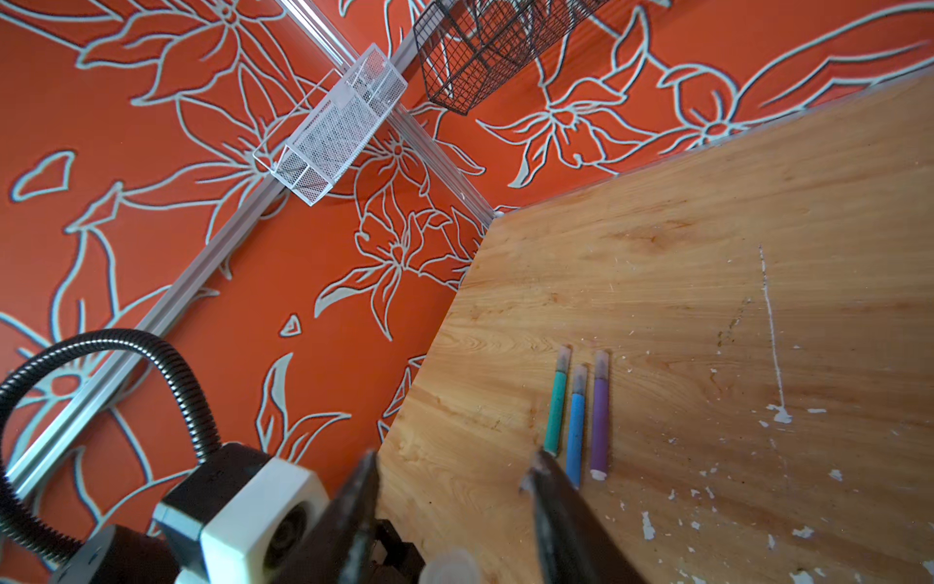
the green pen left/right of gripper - right
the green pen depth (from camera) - 40 cm
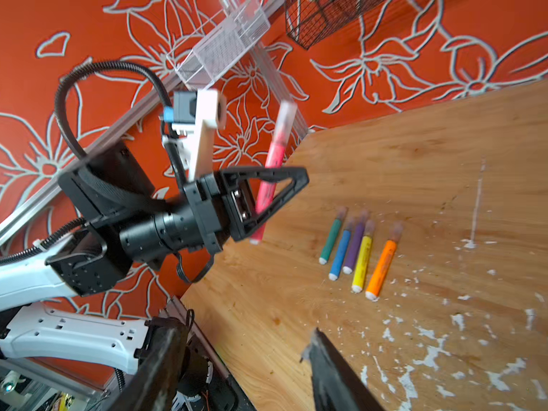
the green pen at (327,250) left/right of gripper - right
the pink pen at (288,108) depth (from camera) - 22 cm
